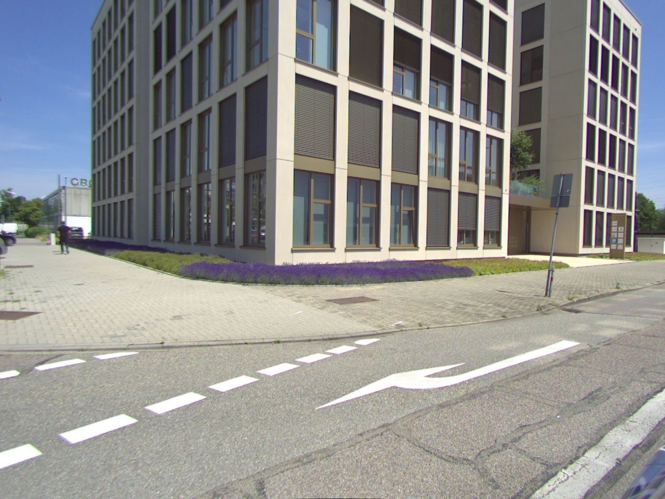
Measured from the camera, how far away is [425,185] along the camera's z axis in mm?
20654

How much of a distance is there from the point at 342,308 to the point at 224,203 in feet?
41.7

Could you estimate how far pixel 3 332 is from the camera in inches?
261

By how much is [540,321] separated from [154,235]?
2557 cm

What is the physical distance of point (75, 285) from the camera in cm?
1127

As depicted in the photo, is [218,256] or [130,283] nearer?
[130,283]

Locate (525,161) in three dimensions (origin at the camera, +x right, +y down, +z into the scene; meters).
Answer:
(16.66, -7.29, 35.11)

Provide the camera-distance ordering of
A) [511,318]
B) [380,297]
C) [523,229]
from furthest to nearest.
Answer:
[523,229] > [380,297] > [511,318]

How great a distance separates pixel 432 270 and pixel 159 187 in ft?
64.7

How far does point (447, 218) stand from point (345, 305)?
47.0 ft

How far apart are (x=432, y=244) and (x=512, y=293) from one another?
9561 millimetres

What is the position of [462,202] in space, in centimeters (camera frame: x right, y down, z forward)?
(734, -253, 2299)

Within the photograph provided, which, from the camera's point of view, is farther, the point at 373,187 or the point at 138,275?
the point at 373,187

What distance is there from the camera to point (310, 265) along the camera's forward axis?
15.2m

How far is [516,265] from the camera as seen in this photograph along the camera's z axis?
1895 cm

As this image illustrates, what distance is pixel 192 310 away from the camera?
855cm

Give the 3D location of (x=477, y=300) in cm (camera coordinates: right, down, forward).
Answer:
(389, 130, 1099)

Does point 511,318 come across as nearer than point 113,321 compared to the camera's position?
No

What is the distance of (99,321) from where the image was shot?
7.42 m

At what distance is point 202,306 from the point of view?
897 cm

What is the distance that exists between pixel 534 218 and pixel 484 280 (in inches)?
979

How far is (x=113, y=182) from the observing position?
37.9 m

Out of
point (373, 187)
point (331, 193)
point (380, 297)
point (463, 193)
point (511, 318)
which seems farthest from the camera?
point (463, 193)
